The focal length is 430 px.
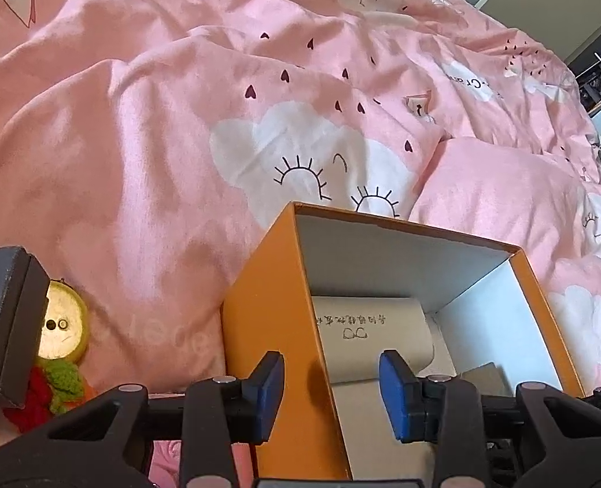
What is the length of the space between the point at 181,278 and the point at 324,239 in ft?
0.31

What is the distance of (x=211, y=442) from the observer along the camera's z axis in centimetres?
7.3

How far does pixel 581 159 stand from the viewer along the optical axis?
0.81 m

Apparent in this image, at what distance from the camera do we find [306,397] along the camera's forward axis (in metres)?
0.17

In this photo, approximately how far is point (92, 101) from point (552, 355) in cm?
38.0

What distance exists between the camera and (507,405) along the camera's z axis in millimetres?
86

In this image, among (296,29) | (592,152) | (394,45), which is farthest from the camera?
(592,152)

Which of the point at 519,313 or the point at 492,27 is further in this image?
the point at 492,27

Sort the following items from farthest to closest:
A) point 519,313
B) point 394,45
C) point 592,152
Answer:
point 592,152 → point 394,45 → point 519,313

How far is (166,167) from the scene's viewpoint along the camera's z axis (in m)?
0.29

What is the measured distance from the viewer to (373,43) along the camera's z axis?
1.838 feet

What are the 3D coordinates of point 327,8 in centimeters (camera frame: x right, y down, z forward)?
(3.3, -35.0, 57.5)

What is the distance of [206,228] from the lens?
286 mm

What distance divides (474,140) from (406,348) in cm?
31.0

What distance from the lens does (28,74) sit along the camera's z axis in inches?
9.93

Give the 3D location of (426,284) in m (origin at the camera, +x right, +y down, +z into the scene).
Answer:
(0.097, 0.031, 0.322)

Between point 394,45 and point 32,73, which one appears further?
point 394,45

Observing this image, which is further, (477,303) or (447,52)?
(447,52)

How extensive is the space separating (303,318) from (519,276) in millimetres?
206

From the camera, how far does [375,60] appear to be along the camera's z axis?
0.53m

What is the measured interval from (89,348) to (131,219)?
0.283 ft

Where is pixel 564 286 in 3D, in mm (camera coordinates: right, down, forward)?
(258, 40, 366)

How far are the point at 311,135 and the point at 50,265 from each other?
24.1cm
